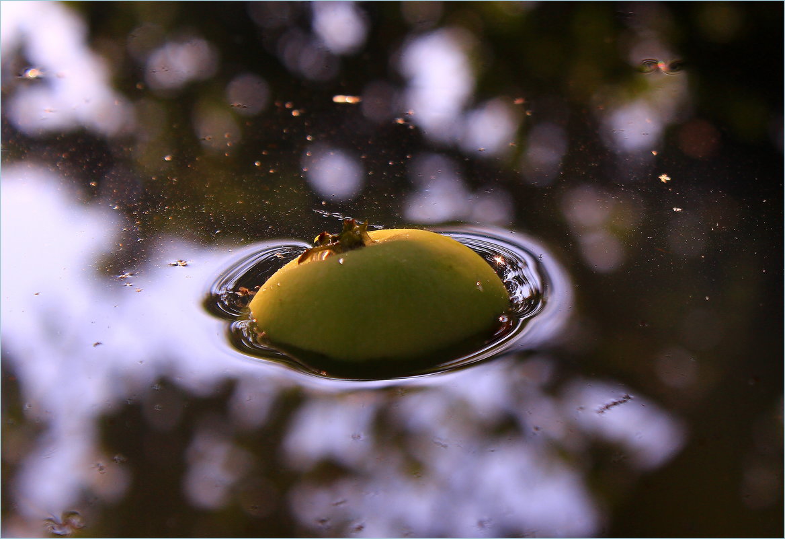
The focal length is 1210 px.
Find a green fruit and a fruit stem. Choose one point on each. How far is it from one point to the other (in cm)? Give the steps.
Green fruit: at (380, 301), depth ≈ 26.8 cm
Fruit stem: at (338, 241), depth ≈ 28.0 cm
Difference in the image plane ≈ 1.7 cm
Depth difference = 28.0 - 26.8 = 1.2 cm
Distance = √(difference in the image plane² + depth difference²) = √(1.7² + 1.2²) = 2.1 cm
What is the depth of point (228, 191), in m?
0.349
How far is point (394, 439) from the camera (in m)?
0.253
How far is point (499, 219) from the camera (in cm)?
32.8
